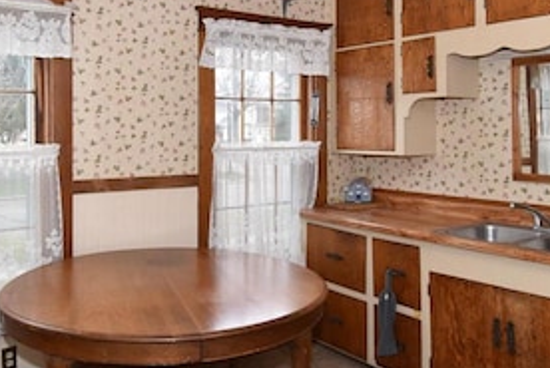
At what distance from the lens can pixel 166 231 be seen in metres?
3.34

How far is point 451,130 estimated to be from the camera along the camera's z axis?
11.9 feet

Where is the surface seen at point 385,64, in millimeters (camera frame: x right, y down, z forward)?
(654, -721, 3570)

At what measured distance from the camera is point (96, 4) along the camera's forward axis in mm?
2962

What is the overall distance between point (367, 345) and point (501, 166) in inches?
48.3

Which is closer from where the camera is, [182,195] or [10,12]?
[10,12]

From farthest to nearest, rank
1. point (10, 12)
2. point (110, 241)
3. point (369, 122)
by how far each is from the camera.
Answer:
point (369, 122) > point (110, 241) > point (10, 12)

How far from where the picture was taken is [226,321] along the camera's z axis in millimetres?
1959

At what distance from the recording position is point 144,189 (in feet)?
10.6

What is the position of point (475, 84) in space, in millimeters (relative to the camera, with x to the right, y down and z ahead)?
(1134, -579, 3455)

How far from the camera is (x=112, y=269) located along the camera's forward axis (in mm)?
2594

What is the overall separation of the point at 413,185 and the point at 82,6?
224 cm

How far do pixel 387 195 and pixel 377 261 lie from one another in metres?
0.75

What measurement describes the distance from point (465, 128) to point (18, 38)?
8.12ft

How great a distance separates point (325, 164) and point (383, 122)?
0.55m

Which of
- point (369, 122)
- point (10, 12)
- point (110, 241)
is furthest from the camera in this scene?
point (369, 122)

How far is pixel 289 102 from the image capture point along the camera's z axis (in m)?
3.82

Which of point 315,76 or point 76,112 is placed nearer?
point 76,112

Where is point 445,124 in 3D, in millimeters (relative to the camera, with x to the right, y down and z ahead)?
(1016, -372, 3661)

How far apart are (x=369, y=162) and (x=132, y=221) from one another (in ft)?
5.54

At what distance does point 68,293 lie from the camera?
2.23 meters

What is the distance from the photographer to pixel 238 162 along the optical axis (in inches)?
140

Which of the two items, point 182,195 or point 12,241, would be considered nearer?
point 12,241
